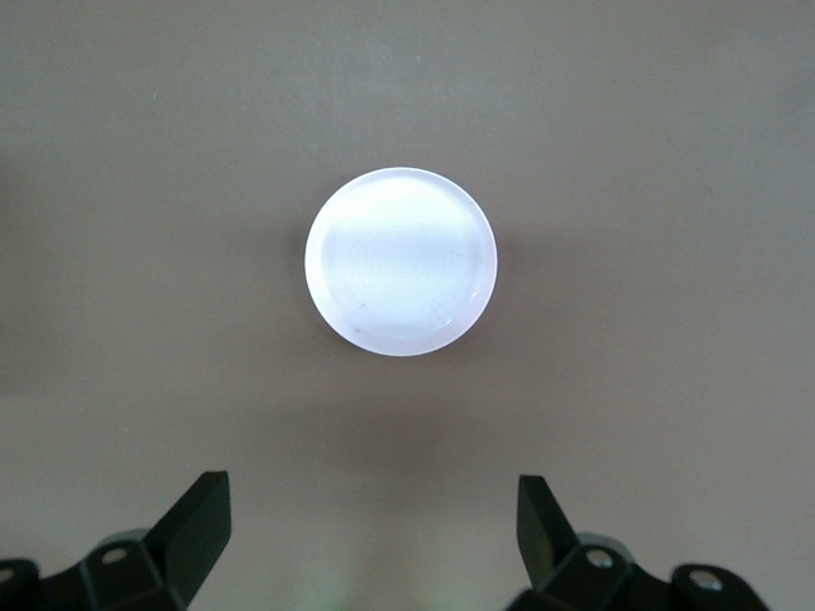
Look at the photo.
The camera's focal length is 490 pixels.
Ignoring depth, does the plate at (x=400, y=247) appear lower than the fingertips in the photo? no
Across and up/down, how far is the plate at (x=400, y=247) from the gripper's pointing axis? right: 4mm / up: 81mm
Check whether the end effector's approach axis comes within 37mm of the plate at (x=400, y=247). no
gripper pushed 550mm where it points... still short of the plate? no
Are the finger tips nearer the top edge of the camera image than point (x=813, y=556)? yes
